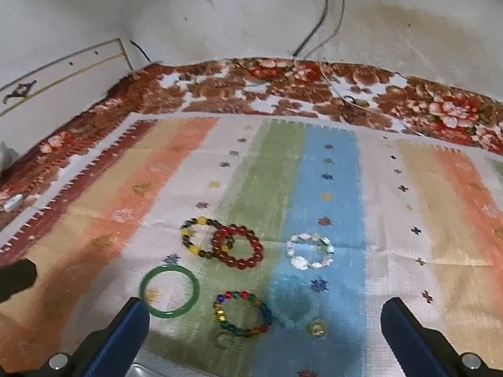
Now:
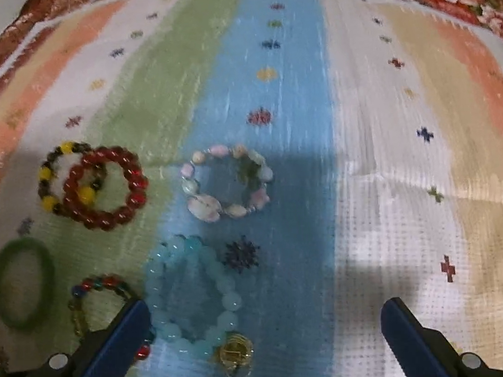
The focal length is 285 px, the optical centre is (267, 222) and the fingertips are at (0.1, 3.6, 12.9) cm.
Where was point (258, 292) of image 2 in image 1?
[328, 302]
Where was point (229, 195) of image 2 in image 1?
[312, 258]
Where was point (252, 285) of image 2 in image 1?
[325, 298]
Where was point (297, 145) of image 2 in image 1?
[345, 237]
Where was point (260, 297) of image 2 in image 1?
[329, 304]
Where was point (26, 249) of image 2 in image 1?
[174, 272]
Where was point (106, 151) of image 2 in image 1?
[236, 227]
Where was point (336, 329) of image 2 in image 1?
[368, 320]
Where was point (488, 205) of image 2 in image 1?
[455, 266]
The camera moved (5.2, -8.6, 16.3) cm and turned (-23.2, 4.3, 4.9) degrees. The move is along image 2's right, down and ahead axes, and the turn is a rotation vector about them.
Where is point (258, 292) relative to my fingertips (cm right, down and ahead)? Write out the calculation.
In image 1: (328, 302)
Lens distortion: small
Corrected for the turn = (328, 302) rotated by (23.2, -4.3, -4.9) degrees = (306, 180)
Parallax in y = 180 − 292 = -112 px
Pixels from centre = 180 − 222 = -42 px
Depth = (focal length × move down − pixels from centre × move ahead) / parallax = (285 × (-8.6) − (-42) × 16.3) / (-112) = (-2451 − (-684.6)) / (-112) = -1766.4 / (-112) = 15.8 cm
Right of the camera = (x − centre x) × depth / focal length = (258 − 267) × 15.8 / 285 = -0.5 cm
Down from the camera = (y − centre y) × depth / focal length = (292 − 222) × 15.8 / 285 = 3.9 cm
From the fingertips = (right, down, depth) − fingertips = (-0.5, 3.9, 15.8) − (0.1, 3.6, 12.9) = (-0.6, 0.3, 2.9) cm
Between the fingers? no
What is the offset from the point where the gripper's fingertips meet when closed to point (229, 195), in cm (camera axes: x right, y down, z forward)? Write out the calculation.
In image 1: (312, 258)
Lens distortion: small
Corrected for the turn = (312, 258) rotated by (23.2, -4.3, -4.9) degrees = (289, 137)
Parallax in x = 289 − 229 = 60 px
Pixels from centre = 289 − 267 = 22 px
Depth = (focal length × move right − pixels from centre × move ahead) / parallax = (285 × 5.2 − 22 × 16.3) / 60 = (1482 − 358.6) / 60 = 1123.4 / 60 = 18.7 cm
Right of the camera = (x − centre x) × depth / focal length = (229 − 267) × 18.7 / 285 = -2.5 cm
Down from the camera = (y − centre y) × depth / focal length = (195 − 222) × 18.7 / 285 = -1.8 cm
From the fingertips = (right, down, depth) − fingertips = (-2.5, -1.8, 18.7) − (0.1, 3.6, 12.9) = (-2.6, -5.4, 5.8) cm
Between the fingers? no
